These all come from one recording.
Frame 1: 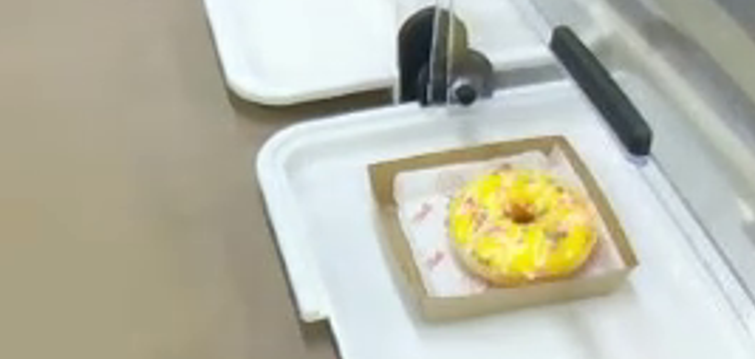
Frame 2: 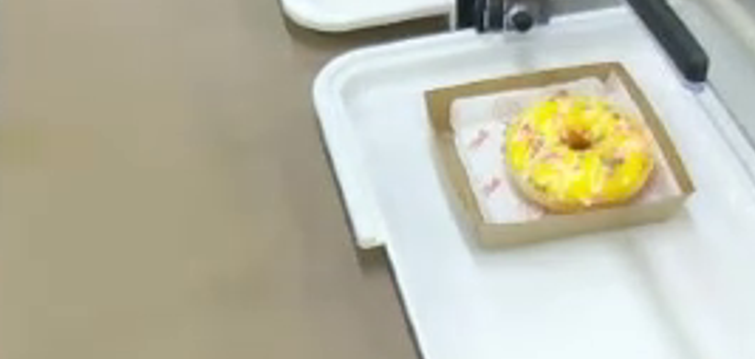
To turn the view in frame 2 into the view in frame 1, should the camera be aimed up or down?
up
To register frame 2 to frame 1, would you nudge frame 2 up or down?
down
